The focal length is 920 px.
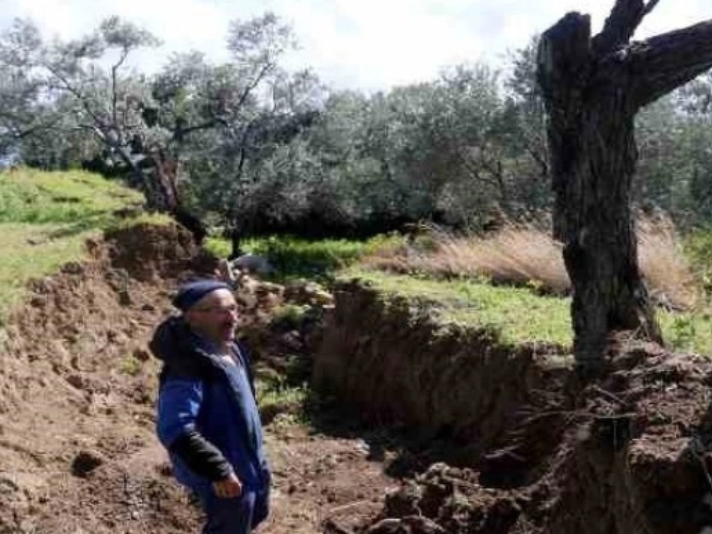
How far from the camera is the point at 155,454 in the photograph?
7657 millimetres

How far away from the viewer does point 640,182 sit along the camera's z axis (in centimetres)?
1671

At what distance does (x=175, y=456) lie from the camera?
4257mm

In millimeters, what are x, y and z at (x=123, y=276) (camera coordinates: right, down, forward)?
(-3569, 148, 13972)

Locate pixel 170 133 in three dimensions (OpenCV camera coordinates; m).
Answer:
(-4.03, -2.91, 19.82)

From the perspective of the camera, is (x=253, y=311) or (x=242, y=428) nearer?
(x=242, y=428)

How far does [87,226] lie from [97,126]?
4.55 metres

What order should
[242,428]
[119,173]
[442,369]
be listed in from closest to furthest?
[242,428] < [442,369] < [119,173]

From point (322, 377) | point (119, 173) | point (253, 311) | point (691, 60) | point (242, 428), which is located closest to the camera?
point (242, 428)

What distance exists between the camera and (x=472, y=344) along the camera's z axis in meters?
7.89

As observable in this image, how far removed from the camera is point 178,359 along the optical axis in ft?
14.3

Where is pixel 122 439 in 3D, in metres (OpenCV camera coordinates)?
(-2.13, 1.57, 8.27)

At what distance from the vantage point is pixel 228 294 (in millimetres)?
4585

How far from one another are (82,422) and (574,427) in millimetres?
4909

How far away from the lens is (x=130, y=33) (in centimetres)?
1930

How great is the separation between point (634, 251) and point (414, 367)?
10.6 feet

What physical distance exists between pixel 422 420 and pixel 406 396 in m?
0.43

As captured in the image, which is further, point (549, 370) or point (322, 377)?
point (322, 377)

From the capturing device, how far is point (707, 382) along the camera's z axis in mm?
4287

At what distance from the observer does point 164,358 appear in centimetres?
443

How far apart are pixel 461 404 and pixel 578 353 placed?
2166mm

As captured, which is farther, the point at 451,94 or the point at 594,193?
the point at 451,94

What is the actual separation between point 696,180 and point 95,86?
12.4 meters
